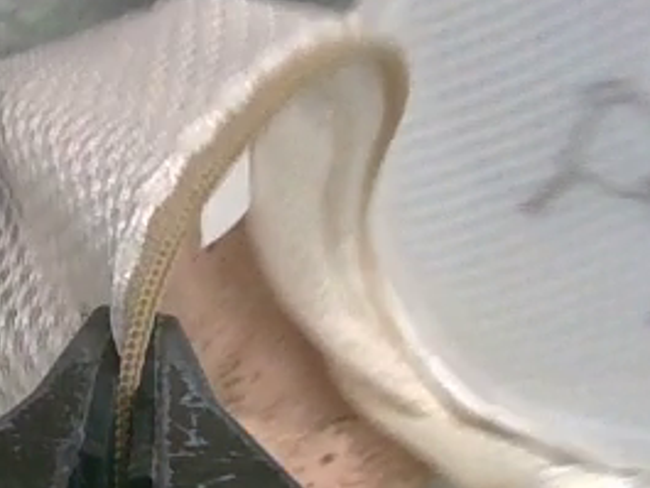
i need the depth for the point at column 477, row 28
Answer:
Estimated at 237 millimetres.
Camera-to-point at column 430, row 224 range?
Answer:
I'd say 245 millimetres.
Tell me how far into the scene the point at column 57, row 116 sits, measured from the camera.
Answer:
Approximately 164 millimetres.
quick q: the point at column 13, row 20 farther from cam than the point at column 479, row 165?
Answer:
Yes.
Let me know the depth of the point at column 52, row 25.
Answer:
The camera is 344 millimetres from the point at column 52, row 25.
